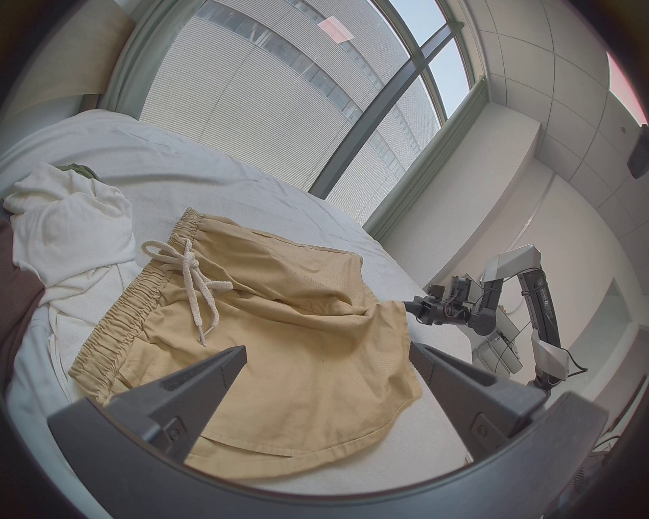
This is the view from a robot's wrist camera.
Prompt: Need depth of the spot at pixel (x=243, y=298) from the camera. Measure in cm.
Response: 19.5

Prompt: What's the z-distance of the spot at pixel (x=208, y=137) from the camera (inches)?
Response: 30.2

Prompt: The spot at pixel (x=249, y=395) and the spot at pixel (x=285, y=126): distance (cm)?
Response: 133.6

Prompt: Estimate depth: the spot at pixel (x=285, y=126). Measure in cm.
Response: 98.0

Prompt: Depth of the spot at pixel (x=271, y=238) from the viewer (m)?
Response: 0.382

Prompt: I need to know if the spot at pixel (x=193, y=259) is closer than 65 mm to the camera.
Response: No.

